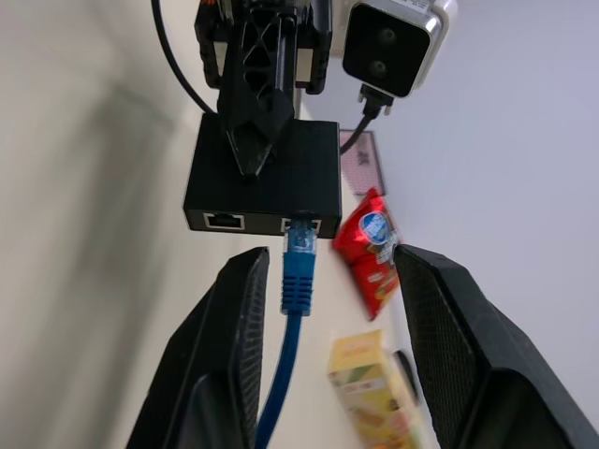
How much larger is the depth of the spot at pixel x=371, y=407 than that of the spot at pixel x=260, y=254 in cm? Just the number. 30.4
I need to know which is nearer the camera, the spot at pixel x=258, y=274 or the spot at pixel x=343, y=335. spot at pixel x=258, y=274
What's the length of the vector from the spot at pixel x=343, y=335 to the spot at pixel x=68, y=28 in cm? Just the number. 42.9
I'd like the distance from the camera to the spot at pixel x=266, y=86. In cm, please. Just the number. 13.6
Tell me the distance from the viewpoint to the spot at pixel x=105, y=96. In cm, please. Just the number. 22.8
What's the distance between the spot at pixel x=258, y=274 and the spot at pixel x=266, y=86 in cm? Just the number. 8.1
